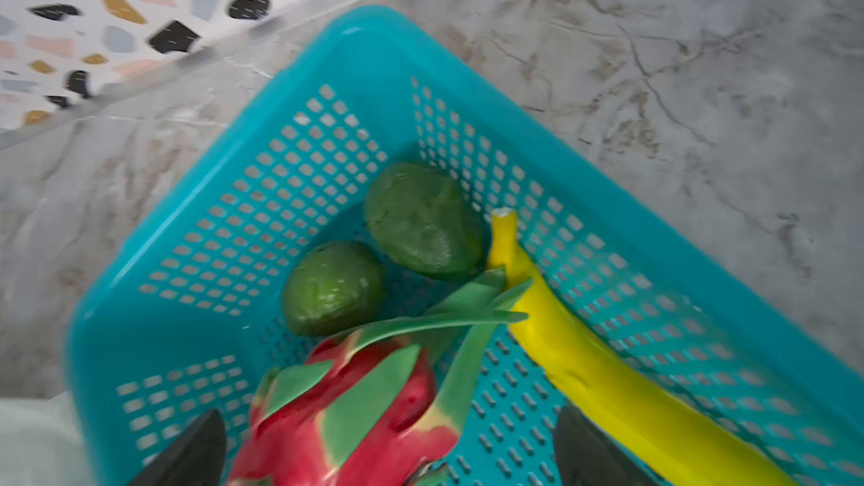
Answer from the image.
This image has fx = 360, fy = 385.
Suppose the yellow banana at <625, 392> leans over sideways onto the red-pink dragon fruit at <346, 437>. Which side of the yellow banana at <625, 392> should be propped, left or right, camera's view?
Options: left | right
Answer:
left
With zero at the image's left edge, would a horizontal ruler reading at the yellow banana at <625, 392> exceed one at the red-pink dragon fruit at <346, 437>?
Options: no | yes
Answer:
yes
